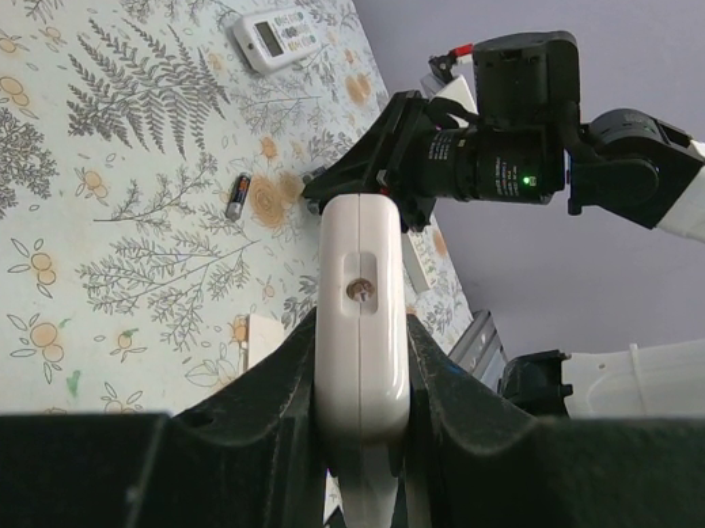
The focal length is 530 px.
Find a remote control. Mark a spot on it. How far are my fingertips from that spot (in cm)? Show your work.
Where the fingertips would meet: pixel (366, 323), depth ≈ 14.9 cm
Remote control: pixel (277, 37), depth ≈ 48.6 cm
Ahead = object depth − fingertip depth = 48.6 − 14.9 = 33.7 cm
Right of the fingertips ≈ -8.4 cm
Down from the fingertips ≈ -22.1 cm
Total distance = √(ahead² + right² + down²) = √(33.7² + (-8.4)² + (-22.1)²) = 41.2 cm
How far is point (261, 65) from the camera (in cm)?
46.1
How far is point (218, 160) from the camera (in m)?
0.396
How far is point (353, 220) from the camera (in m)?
0.106
